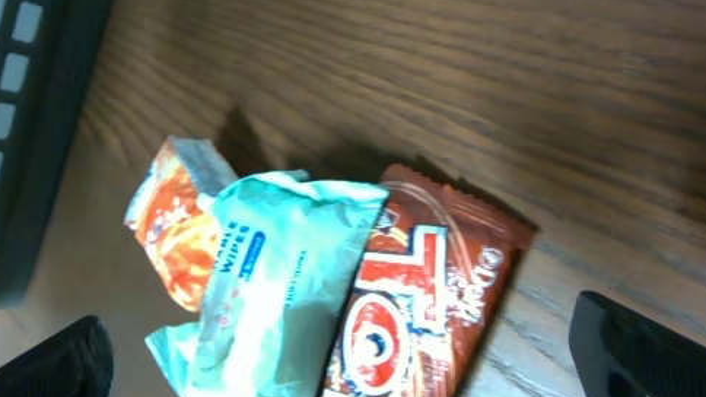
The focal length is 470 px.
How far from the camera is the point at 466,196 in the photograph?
0.159m

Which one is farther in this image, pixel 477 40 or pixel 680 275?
pixel 477 40

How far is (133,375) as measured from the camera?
0.280 m

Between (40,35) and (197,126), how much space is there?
0.158 metres

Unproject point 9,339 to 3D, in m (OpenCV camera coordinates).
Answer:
(-0.304, 0.125, 0.406)

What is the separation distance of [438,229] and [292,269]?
5.0cm

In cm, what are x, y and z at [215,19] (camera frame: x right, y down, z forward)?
(-7.9, -10.2, 26.1)

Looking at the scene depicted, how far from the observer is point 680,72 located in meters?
0.131

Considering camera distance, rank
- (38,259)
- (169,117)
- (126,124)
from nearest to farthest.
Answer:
(169,117) → (126,124) → (38,259)

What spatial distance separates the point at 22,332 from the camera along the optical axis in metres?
0.390

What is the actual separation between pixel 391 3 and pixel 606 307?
144 millimetres

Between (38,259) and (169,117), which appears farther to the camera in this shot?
(38,259)

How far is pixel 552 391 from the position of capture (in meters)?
0.144

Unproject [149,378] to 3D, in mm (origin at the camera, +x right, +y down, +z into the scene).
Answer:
(-117, 103, 270)

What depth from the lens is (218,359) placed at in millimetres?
172

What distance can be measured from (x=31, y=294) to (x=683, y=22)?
0.459 metres

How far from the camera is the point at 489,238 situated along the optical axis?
0.146m

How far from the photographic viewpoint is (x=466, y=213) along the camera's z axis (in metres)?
0.154

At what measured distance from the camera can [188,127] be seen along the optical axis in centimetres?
26.7

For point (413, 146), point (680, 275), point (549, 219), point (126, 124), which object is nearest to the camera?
point (680, 275)

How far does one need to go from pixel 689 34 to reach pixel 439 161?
0.079 metres

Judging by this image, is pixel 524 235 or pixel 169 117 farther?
pixel 169 117

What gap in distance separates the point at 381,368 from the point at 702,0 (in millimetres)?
140
